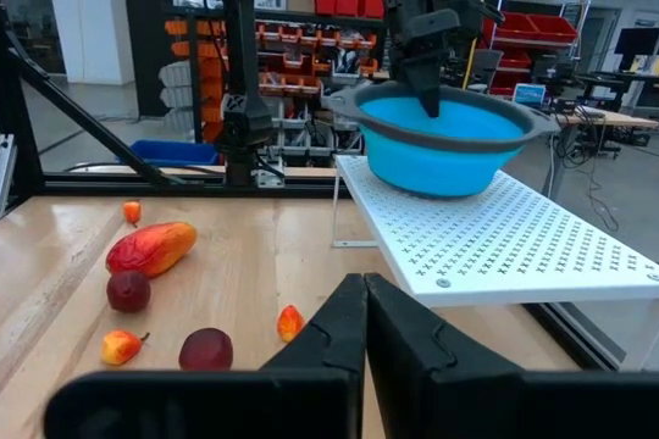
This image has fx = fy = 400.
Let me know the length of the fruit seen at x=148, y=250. My estimate is 11.7 cm.
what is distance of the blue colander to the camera Around 37.8 cm.
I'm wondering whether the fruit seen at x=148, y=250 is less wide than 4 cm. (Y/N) N
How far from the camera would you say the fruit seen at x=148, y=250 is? Close to 47.1 cm.
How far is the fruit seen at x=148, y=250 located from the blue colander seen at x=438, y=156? That's roughly 34.7 cm.
